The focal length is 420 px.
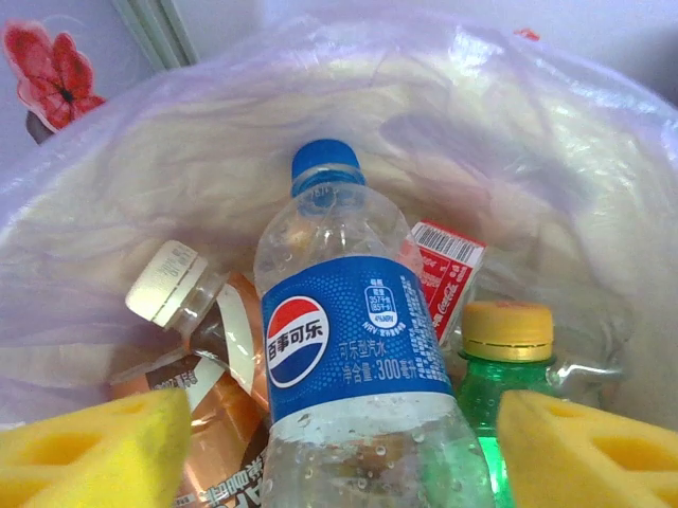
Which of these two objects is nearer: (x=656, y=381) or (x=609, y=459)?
(x=609, y=459)

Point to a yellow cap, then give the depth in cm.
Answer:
(507, 355), 13.2 cm

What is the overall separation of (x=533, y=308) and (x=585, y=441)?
0.235ft

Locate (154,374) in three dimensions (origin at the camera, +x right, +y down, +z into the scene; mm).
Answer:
(-76, 49, 169)

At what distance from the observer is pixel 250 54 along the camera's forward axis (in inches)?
5.01

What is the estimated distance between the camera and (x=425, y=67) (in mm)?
129

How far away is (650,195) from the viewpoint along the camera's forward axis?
0.405 ft

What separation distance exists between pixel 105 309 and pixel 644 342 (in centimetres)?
18.9

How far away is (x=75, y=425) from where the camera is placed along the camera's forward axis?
72mm

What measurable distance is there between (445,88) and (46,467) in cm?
13.5

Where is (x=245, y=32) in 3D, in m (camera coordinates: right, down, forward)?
(-0.092, -0.217, 0.404)

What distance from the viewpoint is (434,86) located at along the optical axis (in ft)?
0.436

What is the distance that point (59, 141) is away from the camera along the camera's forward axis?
4.80 inches

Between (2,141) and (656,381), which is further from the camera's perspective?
(2,141)

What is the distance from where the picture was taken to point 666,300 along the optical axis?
0.126m

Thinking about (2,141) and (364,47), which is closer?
(364,47)

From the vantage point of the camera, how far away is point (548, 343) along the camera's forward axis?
0.443ft

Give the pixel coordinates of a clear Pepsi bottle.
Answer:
[350, 350]

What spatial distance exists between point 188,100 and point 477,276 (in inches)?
5.08
